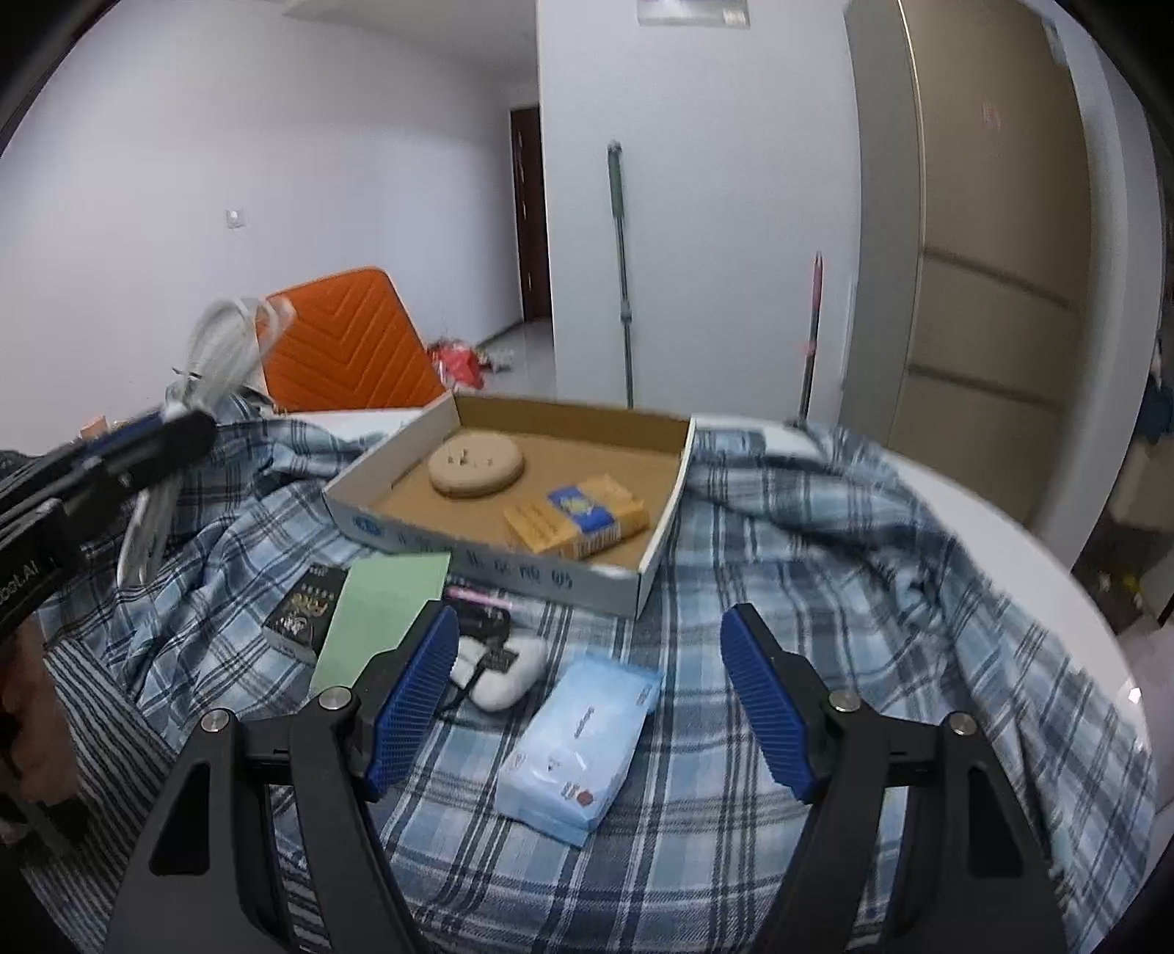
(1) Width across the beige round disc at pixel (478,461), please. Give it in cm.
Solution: It measures about 8.2cm.
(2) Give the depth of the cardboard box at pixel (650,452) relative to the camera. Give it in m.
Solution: 0.389m.
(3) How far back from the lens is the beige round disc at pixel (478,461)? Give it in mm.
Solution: The depth is 365mm.
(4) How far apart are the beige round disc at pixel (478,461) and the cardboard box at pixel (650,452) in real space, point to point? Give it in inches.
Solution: Roughly 5.8in.
